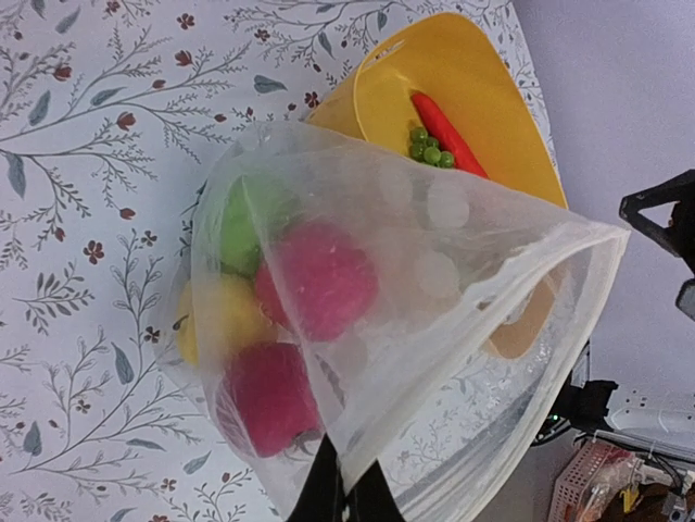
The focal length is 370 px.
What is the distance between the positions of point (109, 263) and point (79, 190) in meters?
0.061

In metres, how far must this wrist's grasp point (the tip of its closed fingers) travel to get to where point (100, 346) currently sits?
0.238

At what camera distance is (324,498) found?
0.062 m

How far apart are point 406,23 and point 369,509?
1.595ft

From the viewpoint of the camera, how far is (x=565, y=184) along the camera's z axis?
64.5 centimetres

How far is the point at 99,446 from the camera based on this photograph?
23.1 cm

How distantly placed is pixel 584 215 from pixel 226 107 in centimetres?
68.1

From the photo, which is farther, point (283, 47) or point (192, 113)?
point (283, 47)

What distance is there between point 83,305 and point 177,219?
0.102m

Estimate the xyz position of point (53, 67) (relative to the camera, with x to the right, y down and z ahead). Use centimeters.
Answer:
(-23.3, -15.1, 20.7)

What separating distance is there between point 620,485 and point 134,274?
1027mm

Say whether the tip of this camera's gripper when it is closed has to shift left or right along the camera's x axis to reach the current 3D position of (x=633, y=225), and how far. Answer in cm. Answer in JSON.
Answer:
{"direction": "right", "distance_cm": 20.6}

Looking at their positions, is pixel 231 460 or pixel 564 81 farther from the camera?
pixel 564 81

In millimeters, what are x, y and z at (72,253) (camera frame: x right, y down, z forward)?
(-204, -2, 227)

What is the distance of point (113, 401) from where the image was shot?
0.791 feet

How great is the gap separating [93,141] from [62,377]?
0.606 ft

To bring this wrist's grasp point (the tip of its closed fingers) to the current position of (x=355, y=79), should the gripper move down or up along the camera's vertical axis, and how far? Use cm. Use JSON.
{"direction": "up", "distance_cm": 16.4}

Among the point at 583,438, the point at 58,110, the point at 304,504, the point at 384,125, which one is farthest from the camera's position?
the point at 583,438

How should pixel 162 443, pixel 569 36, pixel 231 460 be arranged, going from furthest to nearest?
1. pixel 569 36
2. pixel 231 460
3. pixel 162 443

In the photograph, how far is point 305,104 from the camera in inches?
12.98

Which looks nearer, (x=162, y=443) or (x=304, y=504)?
(x=304, y=504)

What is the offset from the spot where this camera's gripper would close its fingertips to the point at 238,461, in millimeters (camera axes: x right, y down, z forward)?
(-98, 136, 202)

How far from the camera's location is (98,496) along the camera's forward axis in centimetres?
22.5

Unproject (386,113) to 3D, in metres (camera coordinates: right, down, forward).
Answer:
(0.045, -0.152, 0.374)

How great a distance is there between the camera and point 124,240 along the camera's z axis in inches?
9.81

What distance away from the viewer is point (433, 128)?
0.392 meters

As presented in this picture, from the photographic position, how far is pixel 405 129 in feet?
1.275
